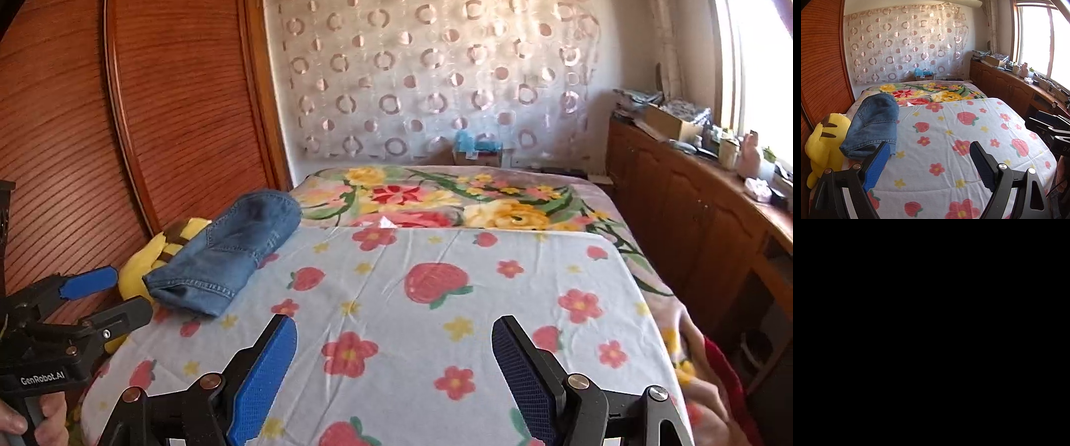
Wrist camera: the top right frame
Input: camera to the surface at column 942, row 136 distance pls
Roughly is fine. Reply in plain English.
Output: The surface at column 942, row 136 sits about 32 cm away.
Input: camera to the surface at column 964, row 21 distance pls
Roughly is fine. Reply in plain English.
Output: The surface at column 964, row 21 sits about 162 cm away.
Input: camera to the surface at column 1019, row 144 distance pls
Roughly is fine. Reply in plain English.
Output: The surface at column 1019, row 144 sits about 29 cm away.
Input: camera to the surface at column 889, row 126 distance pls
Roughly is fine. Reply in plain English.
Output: The surface at column 889, row 126 sits about 29 cm away.
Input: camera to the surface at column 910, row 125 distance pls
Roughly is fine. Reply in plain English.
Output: The surface at column 910, row 125 sits about 35 cm away.
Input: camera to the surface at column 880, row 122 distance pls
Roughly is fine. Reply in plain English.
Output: The surface at column 880, row 122 sits about 29 cm away.
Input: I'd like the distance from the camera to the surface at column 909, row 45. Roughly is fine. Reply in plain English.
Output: 169 cm, roughly.
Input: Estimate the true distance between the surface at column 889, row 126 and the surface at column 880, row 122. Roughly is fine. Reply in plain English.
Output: Close to 3 cm.
